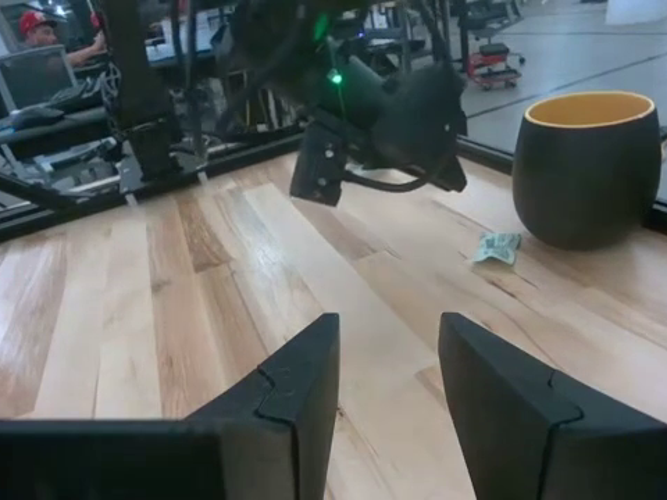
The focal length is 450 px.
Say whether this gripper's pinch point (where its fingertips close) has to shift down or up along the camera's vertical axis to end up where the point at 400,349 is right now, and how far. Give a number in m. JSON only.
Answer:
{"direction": "down", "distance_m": 0.049}

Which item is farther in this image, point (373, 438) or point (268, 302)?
point (268, 302)

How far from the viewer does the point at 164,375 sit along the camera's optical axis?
1.088 ft

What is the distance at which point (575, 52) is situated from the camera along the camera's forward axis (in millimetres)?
4106

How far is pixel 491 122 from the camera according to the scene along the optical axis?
309.1 cm

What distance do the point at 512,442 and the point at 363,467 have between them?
18.8cm

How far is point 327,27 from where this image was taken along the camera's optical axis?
0.28 m

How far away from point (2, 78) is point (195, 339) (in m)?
2.97

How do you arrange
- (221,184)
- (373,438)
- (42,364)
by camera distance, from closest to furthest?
(373,438), (42,364), (221,184)

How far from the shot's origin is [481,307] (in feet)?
1.07

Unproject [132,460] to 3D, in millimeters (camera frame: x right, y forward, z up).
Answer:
(-16, 36, -17)

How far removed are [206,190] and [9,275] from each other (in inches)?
10.35

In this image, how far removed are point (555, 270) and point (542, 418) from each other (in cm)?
31.9

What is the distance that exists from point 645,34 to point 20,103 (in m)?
5.12

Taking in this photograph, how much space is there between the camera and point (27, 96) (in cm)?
261.3

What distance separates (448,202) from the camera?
0.48 meters

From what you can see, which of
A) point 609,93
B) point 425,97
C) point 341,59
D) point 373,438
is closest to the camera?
point 373,438

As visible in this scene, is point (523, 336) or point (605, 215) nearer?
point (523, 336)

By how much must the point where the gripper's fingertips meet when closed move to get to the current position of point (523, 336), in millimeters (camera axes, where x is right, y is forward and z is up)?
(111, 184, -38)

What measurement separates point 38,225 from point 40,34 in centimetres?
340.9

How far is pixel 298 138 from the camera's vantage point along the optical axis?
0.75 metres

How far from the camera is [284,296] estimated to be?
38.9cm

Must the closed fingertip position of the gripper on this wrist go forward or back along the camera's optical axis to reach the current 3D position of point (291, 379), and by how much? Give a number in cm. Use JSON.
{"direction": "back", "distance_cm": 3.8}

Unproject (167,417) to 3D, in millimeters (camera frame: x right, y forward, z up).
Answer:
(-108, 296, -109)

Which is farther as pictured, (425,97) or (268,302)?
(268,302)

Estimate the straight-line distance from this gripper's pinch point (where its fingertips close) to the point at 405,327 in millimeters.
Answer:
222

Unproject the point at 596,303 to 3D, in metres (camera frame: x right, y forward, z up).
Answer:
(0.183, 0.305, -0.037)
